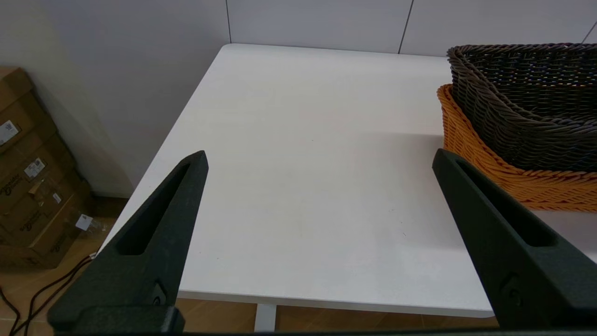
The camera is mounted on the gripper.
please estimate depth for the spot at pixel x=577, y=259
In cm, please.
I'd estimate 6.9 cm.
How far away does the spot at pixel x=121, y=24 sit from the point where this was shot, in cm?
Looks like 69.2 cm.
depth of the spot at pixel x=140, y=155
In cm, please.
That's 97.7 cm.
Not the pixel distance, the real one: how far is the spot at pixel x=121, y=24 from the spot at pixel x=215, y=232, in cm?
They're about 63.7 cm apart.
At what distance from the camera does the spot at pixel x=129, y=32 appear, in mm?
Maybe 703 mm.
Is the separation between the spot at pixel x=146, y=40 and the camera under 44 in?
yes
